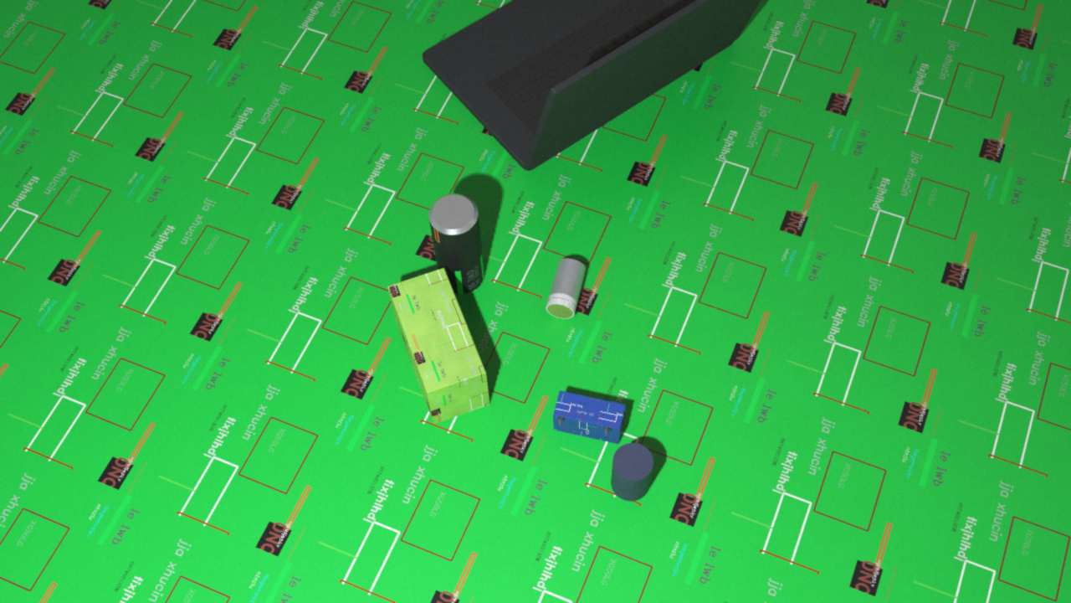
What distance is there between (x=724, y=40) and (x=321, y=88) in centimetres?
51.5

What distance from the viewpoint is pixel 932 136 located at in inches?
60.83

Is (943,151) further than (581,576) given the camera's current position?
Yes

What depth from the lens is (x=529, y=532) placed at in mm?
1302

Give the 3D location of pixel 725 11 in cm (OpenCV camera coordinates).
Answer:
(22.3, -34.0, 146.8)

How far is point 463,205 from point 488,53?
0.342 meters

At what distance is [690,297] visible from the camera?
143.8 centimetres

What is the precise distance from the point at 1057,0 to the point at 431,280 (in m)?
0.930

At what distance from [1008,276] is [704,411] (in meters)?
0.398

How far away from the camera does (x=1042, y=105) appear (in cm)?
156.6

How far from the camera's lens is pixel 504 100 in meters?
1.570

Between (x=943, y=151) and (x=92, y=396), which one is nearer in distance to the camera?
(x=92, y=396)

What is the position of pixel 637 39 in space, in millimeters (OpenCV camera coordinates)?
(111, -283, 1357)

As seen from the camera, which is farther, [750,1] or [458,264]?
[750,1]

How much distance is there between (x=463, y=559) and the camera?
1.289m

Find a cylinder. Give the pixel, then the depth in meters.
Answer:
(632, 471), 1.271 meters

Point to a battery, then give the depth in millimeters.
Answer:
[566,288], 1409 millimeters

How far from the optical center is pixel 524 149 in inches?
60.33

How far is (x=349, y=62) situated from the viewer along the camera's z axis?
162.2cm
